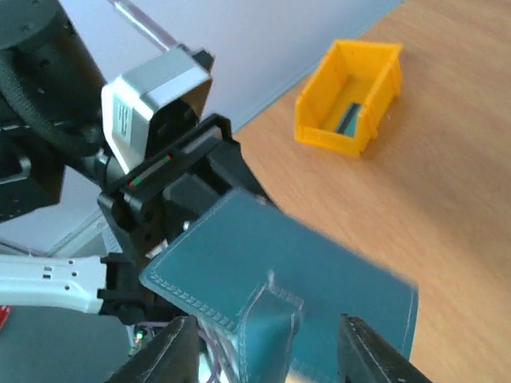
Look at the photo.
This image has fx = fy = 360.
**Bucketing x into two bins where bin 0 is the right half, which does the yellow bin seen at (343, 102) fall in, column 1 or column 0?
A. column 0
B. column 1**
A.

**If I poke the yellow bin seen at (343, 102) on its left side, will it slide toward the centre of the photo?
A. no
B. yes**
A.

